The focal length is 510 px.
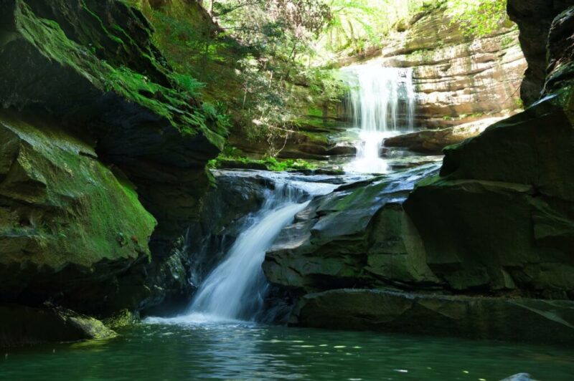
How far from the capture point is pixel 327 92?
25.9m

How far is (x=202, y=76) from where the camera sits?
1856 cm

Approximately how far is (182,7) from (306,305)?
1492 centimetres

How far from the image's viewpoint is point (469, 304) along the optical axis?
7.53m

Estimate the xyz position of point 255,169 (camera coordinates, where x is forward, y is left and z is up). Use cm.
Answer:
(1748, 108, 73)

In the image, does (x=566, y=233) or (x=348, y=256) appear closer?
(x=566, y=233)

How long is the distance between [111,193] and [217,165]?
1036 centimetres

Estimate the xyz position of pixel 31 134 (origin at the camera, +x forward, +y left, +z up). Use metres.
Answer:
(5.63, 2.84, 0.62)

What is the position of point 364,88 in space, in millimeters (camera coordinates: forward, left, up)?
(27266, -4150, 5501)

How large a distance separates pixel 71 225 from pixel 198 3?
16914 millimetres

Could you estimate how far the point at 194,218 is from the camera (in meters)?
10.3

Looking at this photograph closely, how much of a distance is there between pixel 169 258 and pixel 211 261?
1767 millimetres

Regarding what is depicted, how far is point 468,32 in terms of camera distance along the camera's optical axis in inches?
955

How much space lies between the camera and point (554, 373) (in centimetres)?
462

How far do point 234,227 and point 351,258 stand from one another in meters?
5.12

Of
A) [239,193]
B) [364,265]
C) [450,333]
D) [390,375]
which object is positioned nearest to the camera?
[390,375]

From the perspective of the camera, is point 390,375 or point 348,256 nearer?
point 390,375

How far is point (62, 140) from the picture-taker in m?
6.34

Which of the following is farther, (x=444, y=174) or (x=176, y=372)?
(x=444, y=174)

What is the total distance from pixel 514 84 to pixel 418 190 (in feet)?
61.6

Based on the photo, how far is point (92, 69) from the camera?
6.48m

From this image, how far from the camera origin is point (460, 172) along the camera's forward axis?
838 centimetres

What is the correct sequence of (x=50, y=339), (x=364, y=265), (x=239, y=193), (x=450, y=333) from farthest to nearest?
(x=239, y=193) > (x=364, y=265) > (x=450, y=333) > (x=50, y=339)
